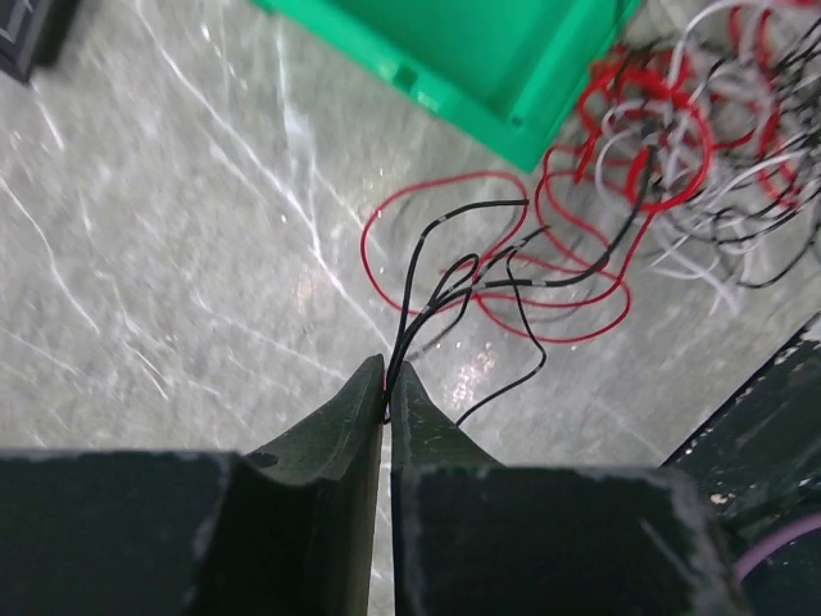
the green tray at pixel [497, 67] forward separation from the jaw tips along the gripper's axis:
14.9 centimetres
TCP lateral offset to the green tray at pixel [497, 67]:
right: 4.4 centimetres
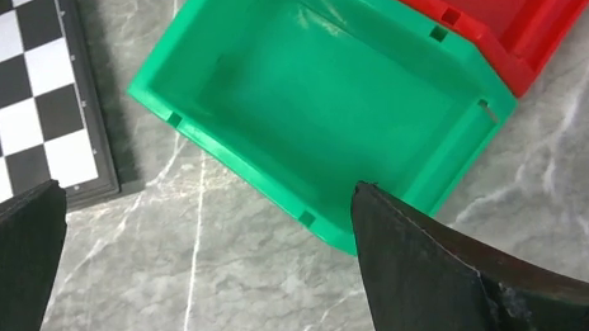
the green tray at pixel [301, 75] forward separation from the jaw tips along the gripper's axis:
16.4 centimetres
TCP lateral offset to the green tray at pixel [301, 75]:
right: 5.5 centimetres
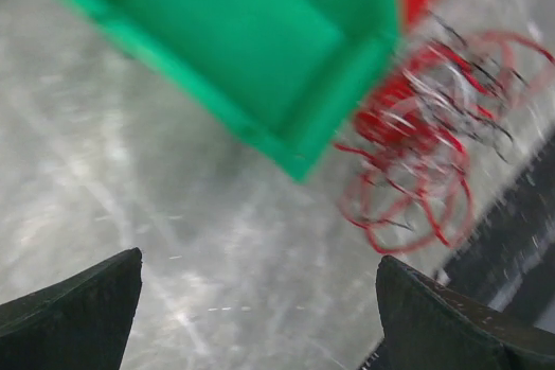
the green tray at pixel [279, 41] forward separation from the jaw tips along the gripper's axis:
19.5 centimetres
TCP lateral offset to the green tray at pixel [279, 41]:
right: 0.7 centimetres
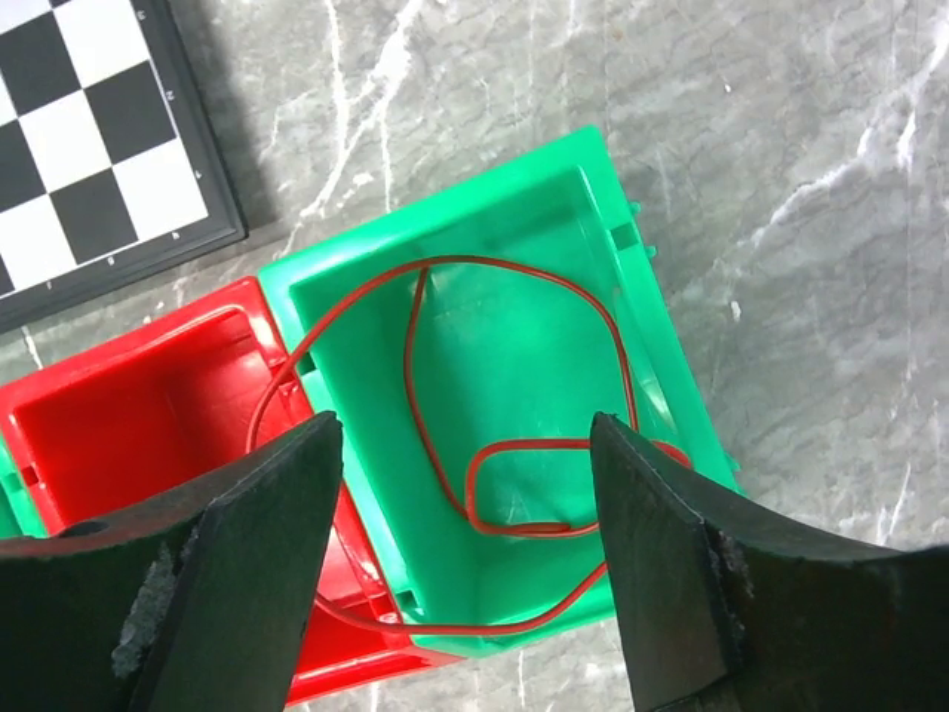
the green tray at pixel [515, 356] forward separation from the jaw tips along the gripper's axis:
8.6 centimetres
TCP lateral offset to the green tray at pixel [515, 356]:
right: 1.8 centimetres
